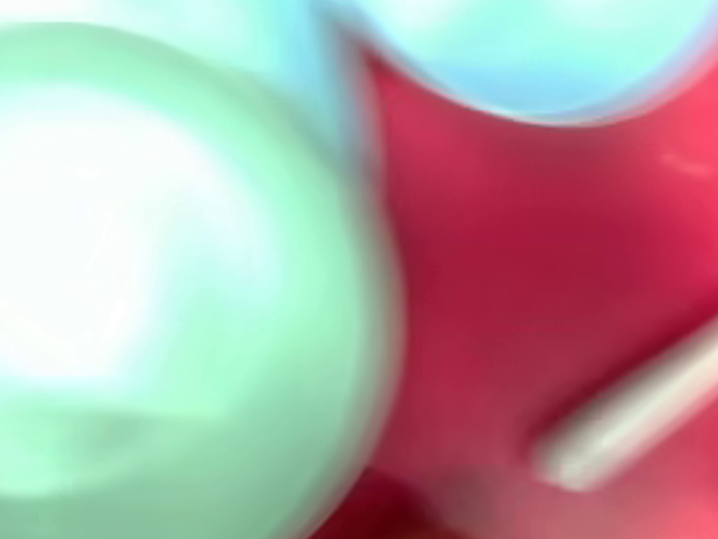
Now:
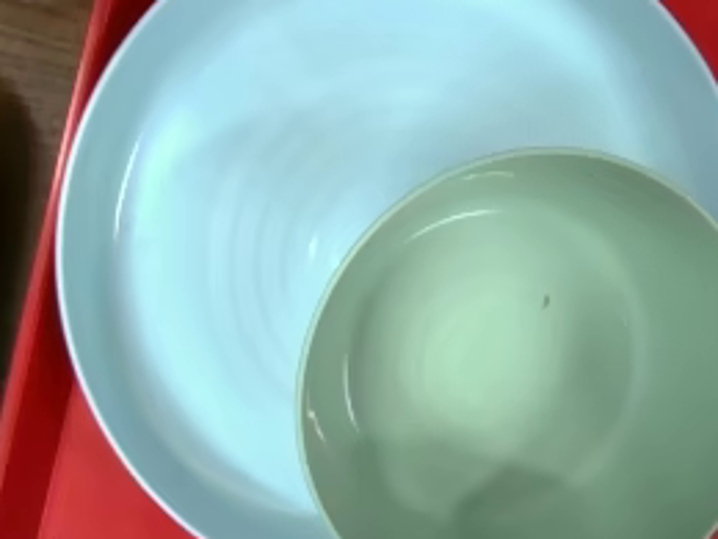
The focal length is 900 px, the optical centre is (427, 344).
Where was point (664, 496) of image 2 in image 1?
[294, 423]
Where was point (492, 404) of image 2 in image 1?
[75, 347]
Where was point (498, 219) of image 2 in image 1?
[19, 112]
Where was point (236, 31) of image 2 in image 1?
out of view
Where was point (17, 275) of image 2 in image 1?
out of view
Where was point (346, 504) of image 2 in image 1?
out of view
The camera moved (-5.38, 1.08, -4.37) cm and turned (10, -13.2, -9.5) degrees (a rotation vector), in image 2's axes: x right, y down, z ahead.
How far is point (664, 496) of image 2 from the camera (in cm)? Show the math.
Same point in image 1: (294, 423)
Lens distortion: small
Corrected for the turn = (294, 423) rotated by (-10, 13.2, 9.5) degrees = (476, 577)
Parallax in x = 476 − 664 = -188 px
Pixels from centre = 476 − 427 = 49 px
Depth = (focal length × move right − pixels from centre × move ahead) ÷ parallax = (900 × (-5.38) − 49 × (-4.37)) ÷ (-188) = (-4842 − (-214.13)) ÷ (-188) = -4627.87 ÷ (-188) = 24.6 cm
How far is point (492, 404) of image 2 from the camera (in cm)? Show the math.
Same point in image 1: (75, 347)
Lens distortion: small
Corrected for the turn = (75, 347) rotated by (-10, 13.2, 9.5) degrees = (286, 462)
Parallax in x = 286 − 492 = -206 px
Pixels from centre = 286 − 427 = -141 px
Depth = (focal length × move right − pixels from centre × move ahead) ÷ parallax = (900 × (-5.38) − (-141) × (-4.37)) ÷ (-206) = (-4842 − 616.17) ÷ (-206) = -5458.17 ÷ (-206) = 26.5 cm
